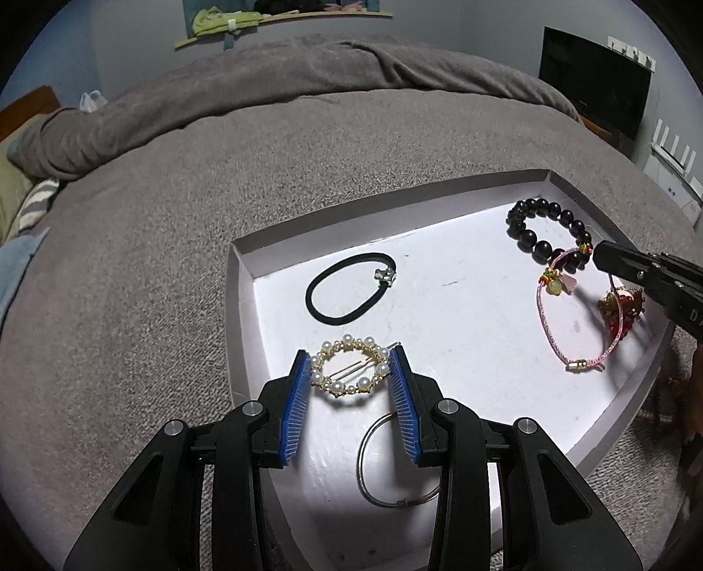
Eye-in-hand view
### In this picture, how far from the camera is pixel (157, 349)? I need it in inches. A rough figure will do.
approximately 6 in

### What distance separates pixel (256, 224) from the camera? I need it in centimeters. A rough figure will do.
approximately 21 cm

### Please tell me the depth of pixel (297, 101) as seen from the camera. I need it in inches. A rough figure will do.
approximately 18 in

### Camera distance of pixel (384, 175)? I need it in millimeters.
approximately 244 mm

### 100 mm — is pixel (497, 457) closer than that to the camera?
yes

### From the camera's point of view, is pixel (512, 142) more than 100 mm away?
yes

